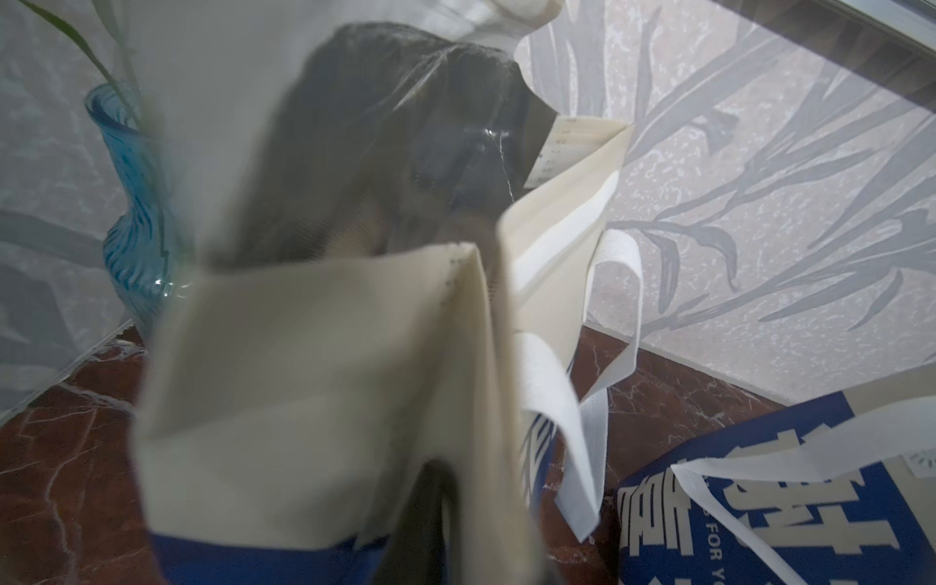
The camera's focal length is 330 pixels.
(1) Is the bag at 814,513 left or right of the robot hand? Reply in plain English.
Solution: Relative to the gripper, the bag at 814,513 is on the right.
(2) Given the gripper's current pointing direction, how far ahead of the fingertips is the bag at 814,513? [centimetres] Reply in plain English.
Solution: The axial distance from the jaws to the bag at 814,513 is 4 cm.
